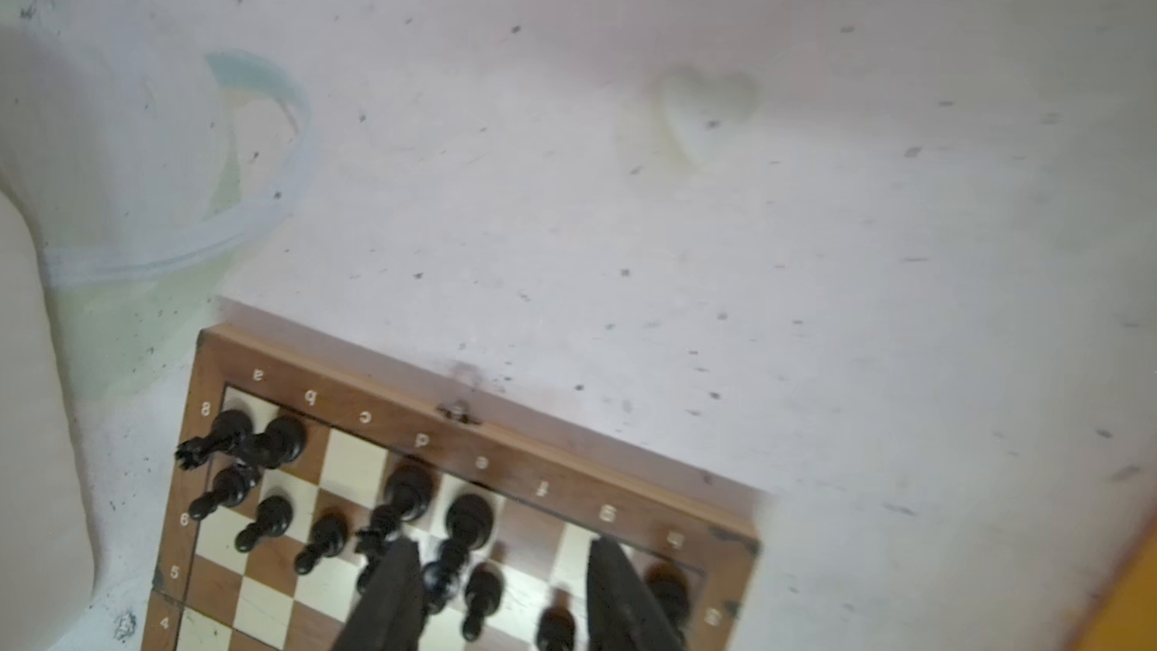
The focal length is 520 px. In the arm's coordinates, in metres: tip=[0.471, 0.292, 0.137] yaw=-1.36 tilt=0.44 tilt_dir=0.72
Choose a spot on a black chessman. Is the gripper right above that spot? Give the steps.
Black chessman: pixel (468, 516)
Spot straight below the gripper: (563, 374)
Gap right in the picture ≈ -0.034 m
Gap up in the picture ≈ -0.047 m
Picture right, in the arm's axes = (cos(yaw), sin(yaw)) = (cos(-1.36), sin(-1.36)) = (0.209, -0.978)
Picture up, in the arm's axes = (-sin(yaw), cos(yaw)) = (0.978, 0.209)
Move = gap right × picture right + gap up × picture up = -0.034 × (0.209, -0.978) + (-0.047) × (0.978, 0.209) = (-0.053, 0.023) m
New position = tip + move = (0.471, 0.292) + (-0.053, 0.023) = (0.418, 0.315) m
Distance to move = √((-0.053)² + 0.023²) = 0.058 m
Lined up (within 0.02 m)? 0.058 ≥ 0.02, so no
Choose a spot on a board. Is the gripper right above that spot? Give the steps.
Board: pixel (240, 622)
Spot straight below the gripper: (563, 374)
Gap right in the picture ≈ -0.143 m
Gap up in the picture ≈ -0.109 m
Picture right, in the arm's axes = (cos(yaw), sin(yaw)) = (cos(-1.36), sin(-1.36)) = (0.209, -0.978)
Picture up, in the arm's axes = (-sin(yaw), cos(yaw)) = (0.978, 0.209)
Move = gap right × picture right + gap up × picture up = -0.143 × (0.209, -0.978) + (-0.109) × (0.978, 0.209) = (-0.136, 0.117) m
New position = tip + move = (0.471, 0.292) + (-0.136, 0.117) = (0.335, 0.409) m
Distance to move = √((-0.136)² + 0.117²) = 0.179 m
Lined up (within 0.02 m)? 0.179 ≥ 0.02, so no
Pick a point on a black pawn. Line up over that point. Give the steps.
Black pawn: pixel (271, 516)
Spot straight below the gripper: (563, 374)
Gap right in the picture ≈ -0.119 m
Gap up in the picture ≈ -0.056 m
Picture right, in the arm's axes = (cos(yaw), sin(yaw)) = (cos(-1.36), sin(-1.36)) = (0.209, -0.978)
Picture up, in the arm's axes = (-sin(yaw), cos(yaw)) = (0.978, 0.209)
Move = gap right × picture right + gap up × picture up = -0.119 × (0.209, -0.978) + (-0.056) × (0.978, 0.209) = (-0.080, 0.105) m
New position = tip + move = (0.471, 0.292) + (-0.080, 0.105) = (0.391, 0.397) m
Distance to move = √((-0.080)² + 0.105²) = 0.132 m
Lined up already (within 0.02 m)? 0.132 ≥ 0.02, so no
